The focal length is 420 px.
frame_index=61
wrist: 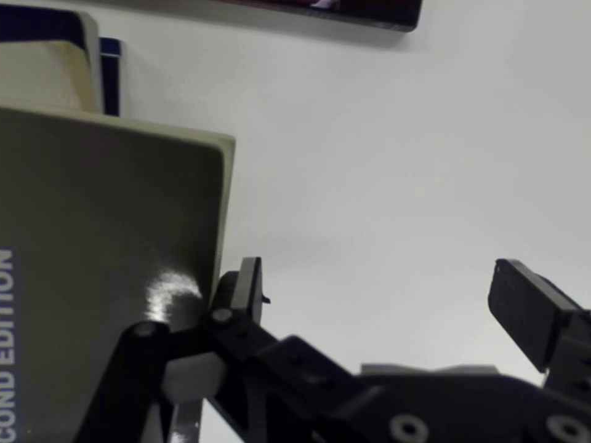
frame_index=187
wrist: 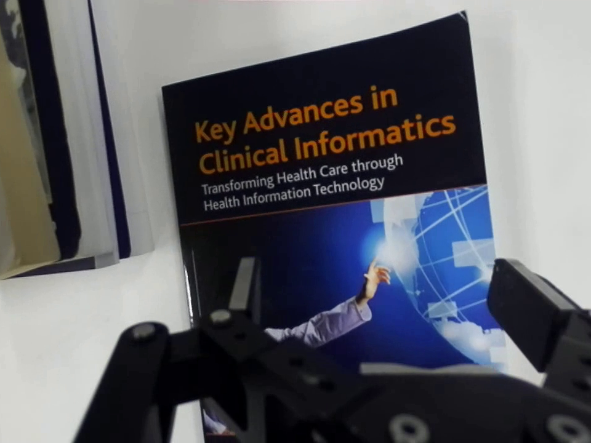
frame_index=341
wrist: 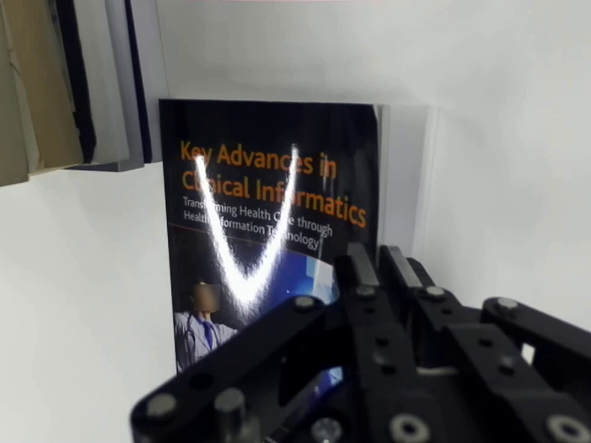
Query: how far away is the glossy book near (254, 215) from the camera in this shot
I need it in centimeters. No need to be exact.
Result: 23 cm
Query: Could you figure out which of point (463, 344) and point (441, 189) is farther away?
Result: Point (441, 189)
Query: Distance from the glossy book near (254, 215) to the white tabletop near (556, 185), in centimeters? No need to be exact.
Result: 14 cm
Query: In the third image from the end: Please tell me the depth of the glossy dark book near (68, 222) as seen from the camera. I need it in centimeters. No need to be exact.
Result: 11 cm
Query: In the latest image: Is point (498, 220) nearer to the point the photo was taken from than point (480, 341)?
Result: No
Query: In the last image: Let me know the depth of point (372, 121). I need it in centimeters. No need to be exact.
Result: 18 cm
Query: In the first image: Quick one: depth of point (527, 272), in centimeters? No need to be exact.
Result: 14 cm
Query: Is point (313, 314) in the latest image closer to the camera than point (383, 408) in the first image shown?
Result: No
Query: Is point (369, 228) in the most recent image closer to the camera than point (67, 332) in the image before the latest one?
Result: Yes
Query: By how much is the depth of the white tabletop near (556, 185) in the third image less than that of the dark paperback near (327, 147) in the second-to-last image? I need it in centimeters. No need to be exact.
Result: 3 cm
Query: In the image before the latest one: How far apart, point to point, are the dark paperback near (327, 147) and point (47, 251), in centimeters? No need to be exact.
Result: 13 cm
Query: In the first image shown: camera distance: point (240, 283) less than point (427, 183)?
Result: Yes
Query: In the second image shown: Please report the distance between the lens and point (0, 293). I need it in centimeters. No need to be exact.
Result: 27 cm
